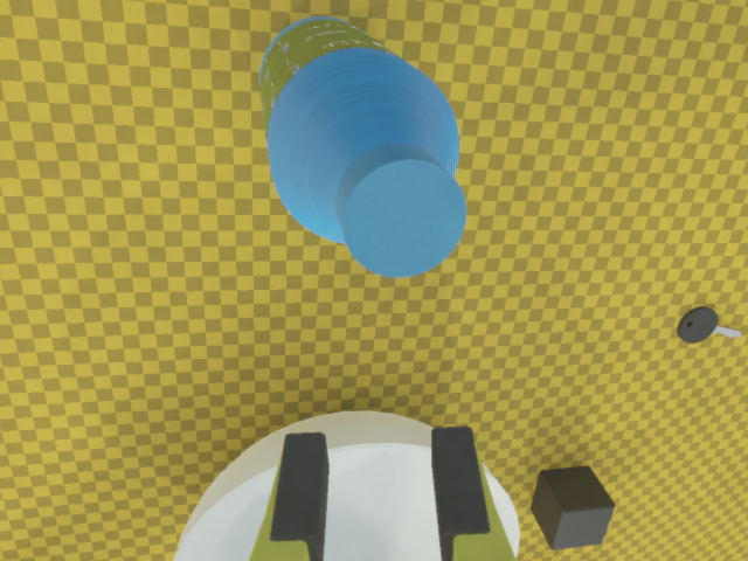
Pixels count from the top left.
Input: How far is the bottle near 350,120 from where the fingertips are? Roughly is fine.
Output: ~8 centimeters
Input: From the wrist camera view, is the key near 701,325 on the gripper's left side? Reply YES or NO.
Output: NO
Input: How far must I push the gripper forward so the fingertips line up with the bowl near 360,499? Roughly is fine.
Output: ~18 centimeters
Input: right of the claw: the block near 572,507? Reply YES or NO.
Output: YES
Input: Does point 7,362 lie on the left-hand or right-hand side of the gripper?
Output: left
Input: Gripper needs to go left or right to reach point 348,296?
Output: left
